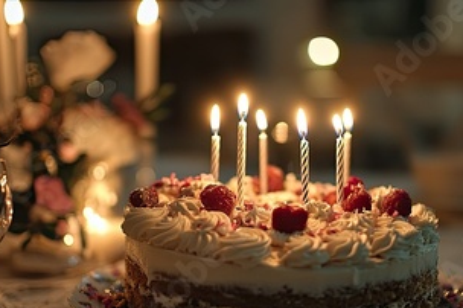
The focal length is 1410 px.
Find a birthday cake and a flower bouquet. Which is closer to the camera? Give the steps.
Birthday cake: at (280, 264), depth ≈ 94.0 cm
Flower bouquet: at (57, 147), depth ≈ 122.7 cm
Depths: 94.0 < 122.7
Answer: birthday cake
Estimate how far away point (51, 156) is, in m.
1.229
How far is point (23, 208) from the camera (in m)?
1.211
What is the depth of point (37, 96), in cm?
123.3
